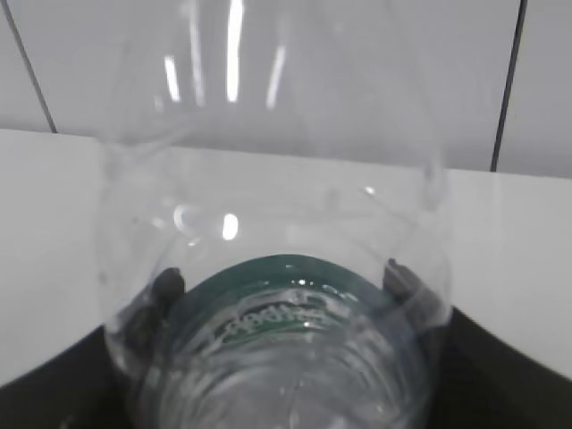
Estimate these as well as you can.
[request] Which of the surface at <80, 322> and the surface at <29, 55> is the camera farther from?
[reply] surface at <29, 55>
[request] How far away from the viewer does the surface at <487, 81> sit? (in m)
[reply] 0.276
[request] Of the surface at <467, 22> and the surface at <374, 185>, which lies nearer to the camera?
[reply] surface at <467, 22>
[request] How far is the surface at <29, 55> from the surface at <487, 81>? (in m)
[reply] 0.369
